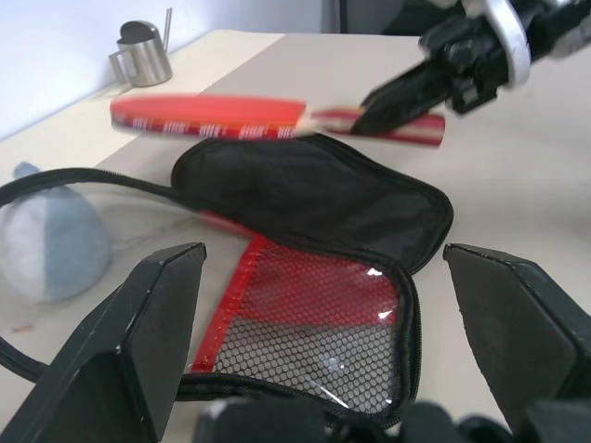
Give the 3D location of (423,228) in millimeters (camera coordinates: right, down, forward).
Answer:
(103, 5, 295)

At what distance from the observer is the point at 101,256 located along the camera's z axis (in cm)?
29.2

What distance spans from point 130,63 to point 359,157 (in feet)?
1.439

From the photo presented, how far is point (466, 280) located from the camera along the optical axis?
3.68 inches

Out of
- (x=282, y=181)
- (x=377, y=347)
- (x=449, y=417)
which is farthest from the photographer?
(x=282, y=181)

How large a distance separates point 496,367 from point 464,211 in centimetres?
26.1

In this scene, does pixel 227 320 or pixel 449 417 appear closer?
pixel 449 417

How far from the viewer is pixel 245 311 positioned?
247 mm

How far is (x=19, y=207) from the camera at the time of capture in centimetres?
24.7

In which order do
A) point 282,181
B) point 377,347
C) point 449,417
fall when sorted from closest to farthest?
point 449,417 < point 377,347 < point 282,181

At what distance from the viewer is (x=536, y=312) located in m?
0.066

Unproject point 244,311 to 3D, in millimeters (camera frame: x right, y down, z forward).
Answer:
(-34, 61, 247)

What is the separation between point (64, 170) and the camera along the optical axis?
10.53 inches

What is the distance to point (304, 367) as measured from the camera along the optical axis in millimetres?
209

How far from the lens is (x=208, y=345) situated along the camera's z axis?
8.88 inches

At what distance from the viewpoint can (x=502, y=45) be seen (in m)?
0.215

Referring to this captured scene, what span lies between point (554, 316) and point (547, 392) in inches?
0.54

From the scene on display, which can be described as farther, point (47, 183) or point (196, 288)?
point (47, 183)

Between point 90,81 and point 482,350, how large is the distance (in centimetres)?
71.9

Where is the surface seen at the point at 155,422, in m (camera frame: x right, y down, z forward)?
(-0.026, 0.038, 0.068)

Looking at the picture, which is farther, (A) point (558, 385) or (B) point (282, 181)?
(B) point (282, 181)

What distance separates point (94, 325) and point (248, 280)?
8.26 inches

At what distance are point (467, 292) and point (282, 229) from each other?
22.4 centimetres
